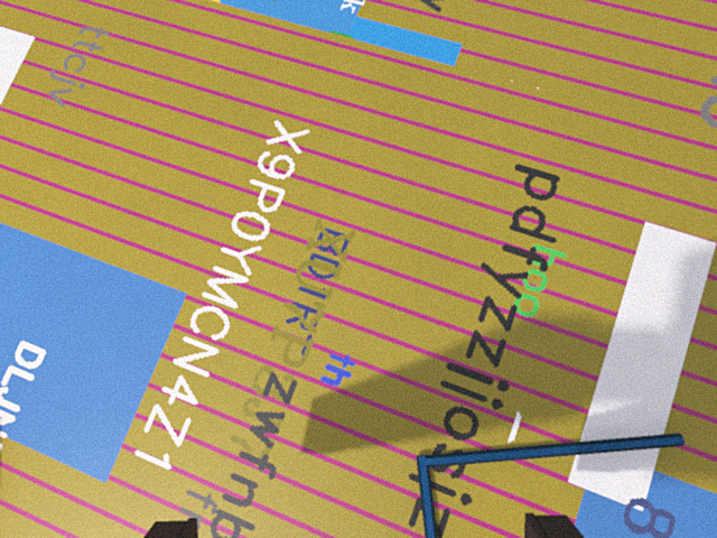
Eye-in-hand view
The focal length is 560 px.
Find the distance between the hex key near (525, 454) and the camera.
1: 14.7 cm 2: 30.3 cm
1
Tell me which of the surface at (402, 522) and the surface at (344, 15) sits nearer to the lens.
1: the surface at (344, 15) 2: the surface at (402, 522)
2
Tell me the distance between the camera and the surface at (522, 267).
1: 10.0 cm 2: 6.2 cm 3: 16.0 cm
3
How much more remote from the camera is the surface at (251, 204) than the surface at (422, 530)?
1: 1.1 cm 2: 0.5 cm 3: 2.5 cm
3
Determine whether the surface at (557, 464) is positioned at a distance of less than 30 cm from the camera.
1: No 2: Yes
2
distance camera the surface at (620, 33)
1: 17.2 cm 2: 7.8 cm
1
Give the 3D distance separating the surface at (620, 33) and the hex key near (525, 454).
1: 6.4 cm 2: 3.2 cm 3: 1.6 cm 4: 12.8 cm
4
